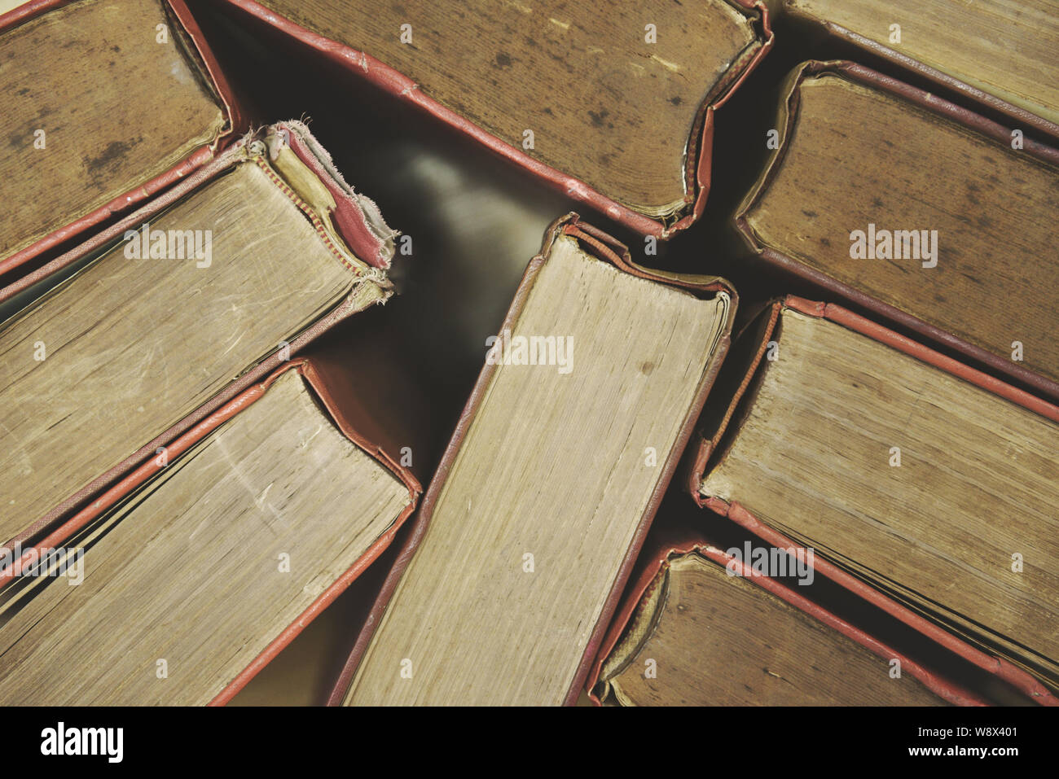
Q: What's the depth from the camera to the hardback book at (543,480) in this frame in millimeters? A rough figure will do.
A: 200 millimetres.
